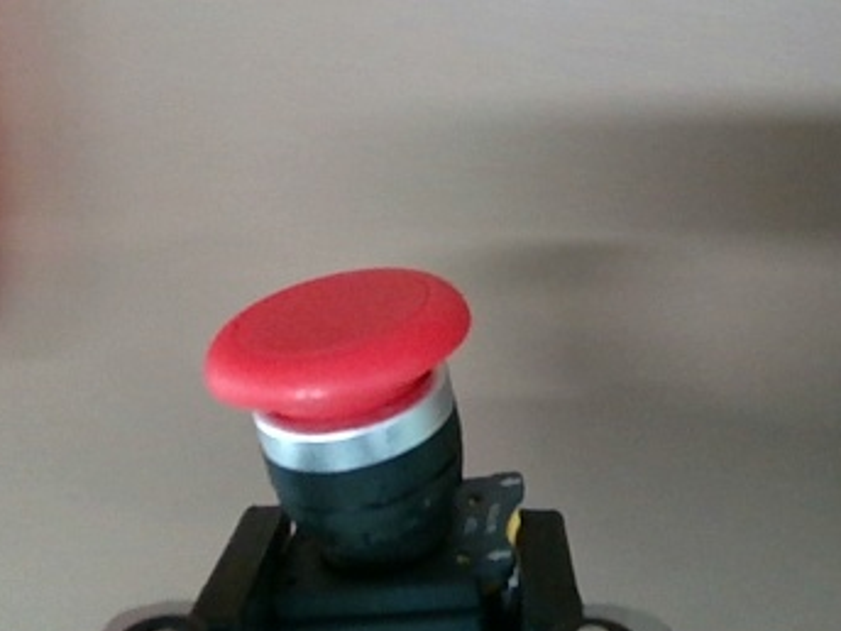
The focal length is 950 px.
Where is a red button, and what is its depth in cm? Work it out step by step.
Pixel: (341, 346)
Edges: (212, 389), (468, 308)
Size in the image = √((468 − 212)² + (389 − 308)²) = 269 px
Physical size ≈ 3.8 cm
Distance from the camera = focal length × physical size ÷ size in the image = 950 × 3.8 ÷ 269 = 13.4 cm
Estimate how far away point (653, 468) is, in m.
0.235
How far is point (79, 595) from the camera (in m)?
0.293
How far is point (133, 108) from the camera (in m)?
0.246
